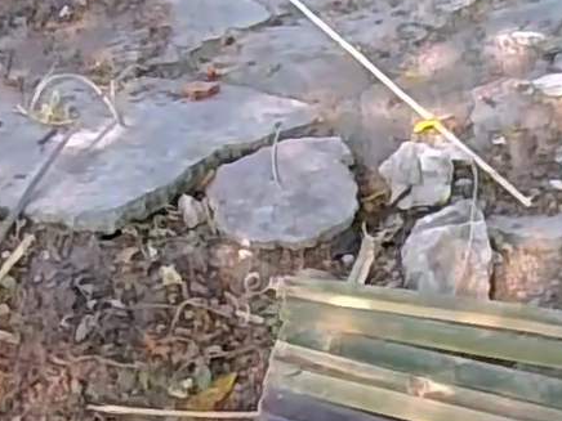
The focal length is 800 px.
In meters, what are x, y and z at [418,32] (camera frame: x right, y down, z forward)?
(0.254, -0.328, 1.462)

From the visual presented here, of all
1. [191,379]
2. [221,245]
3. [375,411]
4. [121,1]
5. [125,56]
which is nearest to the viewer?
[375,411]

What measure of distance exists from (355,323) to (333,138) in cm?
37.6

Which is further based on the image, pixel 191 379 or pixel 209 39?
pixel 209 39

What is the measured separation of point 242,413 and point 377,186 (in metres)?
0.39

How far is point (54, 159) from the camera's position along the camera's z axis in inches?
44.00

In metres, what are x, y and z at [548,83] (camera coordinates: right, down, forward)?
(0.434, -0.207, 1.285)

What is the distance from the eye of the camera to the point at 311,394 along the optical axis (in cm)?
81.0

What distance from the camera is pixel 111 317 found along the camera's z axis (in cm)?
91.7

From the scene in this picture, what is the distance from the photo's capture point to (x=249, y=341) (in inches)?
36.29

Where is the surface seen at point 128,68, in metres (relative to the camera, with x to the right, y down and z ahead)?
(-0.264, -0.246, 1.382)

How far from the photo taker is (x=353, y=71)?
4.438ft

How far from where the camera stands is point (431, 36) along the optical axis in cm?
146.0

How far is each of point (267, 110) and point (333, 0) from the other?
404 millimetres

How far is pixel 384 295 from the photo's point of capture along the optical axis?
2.937 ft

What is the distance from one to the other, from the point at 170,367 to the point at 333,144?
422 millimetres

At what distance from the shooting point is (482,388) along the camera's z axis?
814 millimetres

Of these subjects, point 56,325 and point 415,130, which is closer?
point 56,325

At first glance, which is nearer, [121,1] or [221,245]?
[221,245]

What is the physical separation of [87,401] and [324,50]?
0.79 metres

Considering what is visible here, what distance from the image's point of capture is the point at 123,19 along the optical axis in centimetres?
155.0

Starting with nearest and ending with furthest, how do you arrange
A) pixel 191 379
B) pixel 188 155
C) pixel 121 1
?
pixel 191 379 < pixel 188 155 < pixel 121 1

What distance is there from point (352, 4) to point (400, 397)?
946 mm
